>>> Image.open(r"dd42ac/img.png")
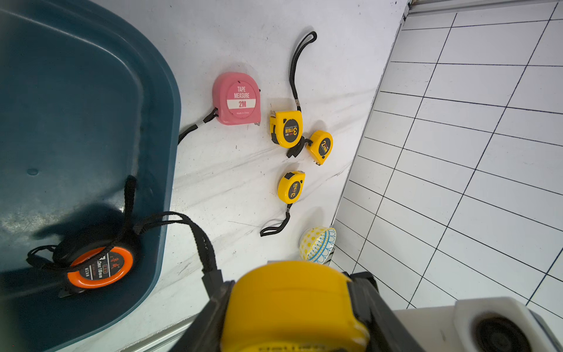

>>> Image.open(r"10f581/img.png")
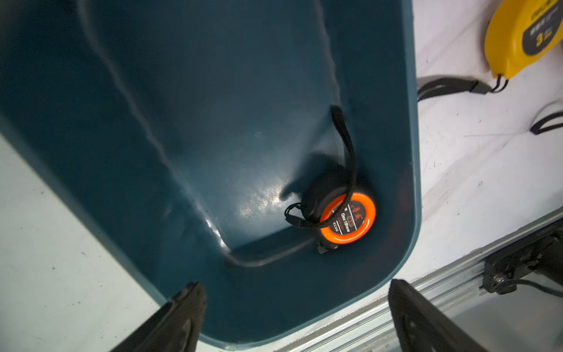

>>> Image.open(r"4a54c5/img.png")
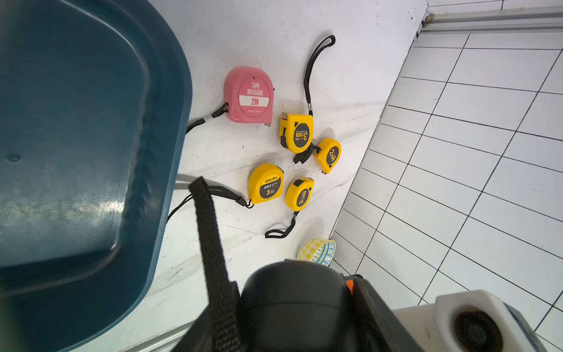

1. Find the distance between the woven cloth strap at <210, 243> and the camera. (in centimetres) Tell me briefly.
It's 7.0 cm away.
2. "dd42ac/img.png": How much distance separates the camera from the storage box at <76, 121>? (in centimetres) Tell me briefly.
16.7 cm.
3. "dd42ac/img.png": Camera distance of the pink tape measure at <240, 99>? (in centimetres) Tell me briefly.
I'd estimate 24.5 cm.
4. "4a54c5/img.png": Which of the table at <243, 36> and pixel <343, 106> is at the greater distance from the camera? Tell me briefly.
Pixel <343, 106>, I'd say.
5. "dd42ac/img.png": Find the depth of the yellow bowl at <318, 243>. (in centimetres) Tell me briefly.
The yellow bowl at <318, 243> sits about 50.6 cm away.
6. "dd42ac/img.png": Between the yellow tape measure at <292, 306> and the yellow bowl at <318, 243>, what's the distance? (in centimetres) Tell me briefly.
Looks like 46.0 cm.
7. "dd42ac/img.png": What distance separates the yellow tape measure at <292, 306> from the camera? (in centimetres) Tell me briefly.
Depth: 6.8 cm.
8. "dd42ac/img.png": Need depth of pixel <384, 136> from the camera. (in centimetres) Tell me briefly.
Estimated at 60.0 cm.
